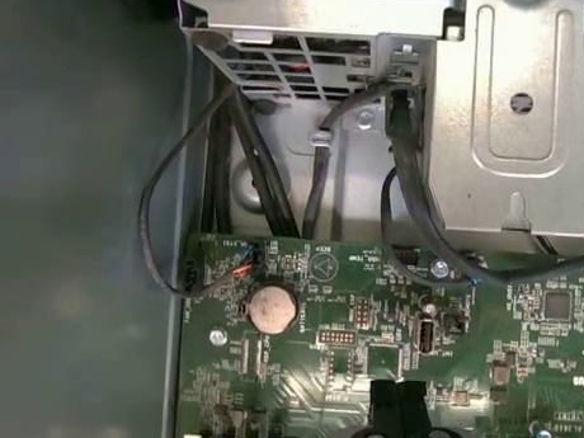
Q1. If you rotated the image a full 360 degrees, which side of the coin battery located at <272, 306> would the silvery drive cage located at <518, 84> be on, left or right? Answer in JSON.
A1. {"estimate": "right"}

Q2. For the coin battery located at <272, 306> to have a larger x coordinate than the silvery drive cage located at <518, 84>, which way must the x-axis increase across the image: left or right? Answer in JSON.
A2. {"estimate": "left"}

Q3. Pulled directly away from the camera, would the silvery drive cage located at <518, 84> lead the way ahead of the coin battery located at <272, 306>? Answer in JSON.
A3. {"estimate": "no"}

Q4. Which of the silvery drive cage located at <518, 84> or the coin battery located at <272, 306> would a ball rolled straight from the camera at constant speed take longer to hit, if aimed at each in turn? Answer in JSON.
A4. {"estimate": "the coin battery"}

